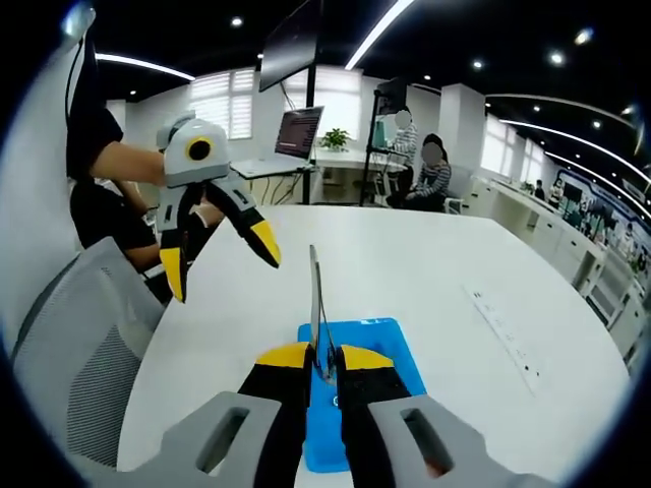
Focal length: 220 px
<question>Which is closer: the point at (417, 298), the point at (239, 146)?</question>
<answer>Comparing how far the point at (417, 298) and the point at (239, 146) are from the camera, the nearer is the point at (417, 298).</answer>
<question>what depth is the point at (252, 128) at</question>
<answer>Measured from the camera, the point at (252, 128) is 3.713 m away.</answer>
<question>Tell me how far into the scene the point at (463, 259) sits, measured from the camera.</question>
<answer>The camera's distance to the point at (463, 259) comes out to 0.491 m.</answer>
<question>Tell me the distance from the camera to the point at (487, 350).</question>
<answer>The z-distance from the camera to the point at (487, 350) is 0.247 m.</answer>
<question>what depth is the point at (210, 265) at</question>
<answer>The distance between the lens and the point at (210, 265) is 0.398 m.</answer>
<question>Estimate the distance from the camera to the point at (238, 422).</question>
<answer>The z-distance from the camera to the point at (238, 422) is 0.049 m.</answer>
<question>how far between the point at (210, 265) and the point at (252, 128)</question>
<answer>The Euclidean distance from the point at (210, 265) to the point at (252, 128) measures 4.329 m.</answer>
<question>Could you work out the distance between the point at (239, 146) and the point at (417, 298)?</question>
<answer>The distance separating the point at (239, 146) and the point at (417, 298) is roughly 4.584 m.</answer>
